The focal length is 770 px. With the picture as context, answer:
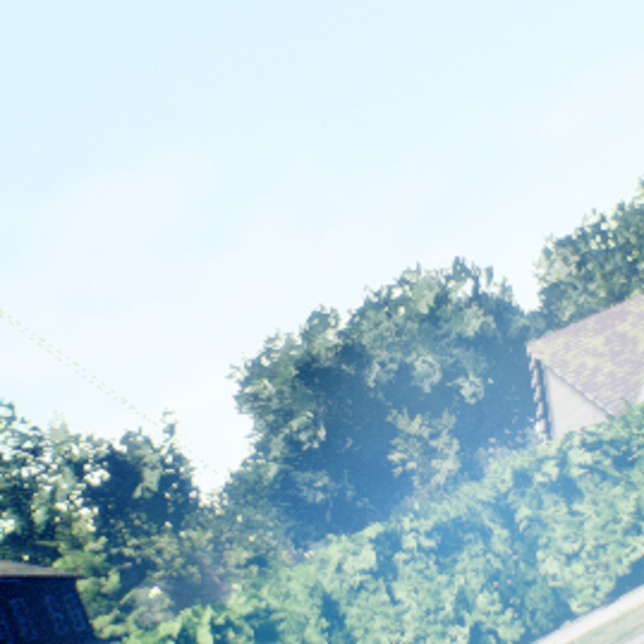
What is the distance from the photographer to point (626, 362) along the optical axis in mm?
26379

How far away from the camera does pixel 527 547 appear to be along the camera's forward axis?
44.5 feet

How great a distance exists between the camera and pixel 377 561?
44.2 feet

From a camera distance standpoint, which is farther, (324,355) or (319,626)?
(324,355)

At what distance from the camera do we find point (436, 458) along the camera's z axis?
3701 cm

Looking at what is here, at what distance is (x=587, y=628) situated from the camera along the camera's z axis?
11.7 metres

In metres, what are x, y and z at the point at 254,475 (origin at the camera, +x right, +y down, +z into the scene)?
(-5.00, 12.58, 61.97)

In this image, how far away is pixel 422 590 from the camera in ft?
43.1

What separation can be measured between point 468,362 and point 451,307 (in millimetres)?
8206

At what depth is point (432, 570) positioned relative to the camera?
43.3ft

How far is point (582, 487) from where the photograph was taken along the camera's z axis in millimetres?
13617

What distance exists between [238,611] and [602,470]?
707 centimetres

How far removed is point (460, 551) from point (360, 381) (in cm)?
5345

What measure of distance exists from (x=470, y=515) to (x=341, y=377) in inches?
1909

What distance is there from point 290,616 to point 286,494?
162ft

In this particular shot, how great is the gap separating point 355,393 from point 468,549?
51559 mm

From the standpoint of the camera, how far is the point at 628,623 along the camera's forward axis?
10.6m

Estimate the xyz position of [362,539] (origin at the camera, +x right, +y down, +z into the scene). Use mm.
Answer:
(778, 4000, 13584)

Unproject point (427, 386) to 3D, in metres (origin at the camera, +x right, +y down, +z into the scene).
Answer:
(9.80, 6.11, 68.52)
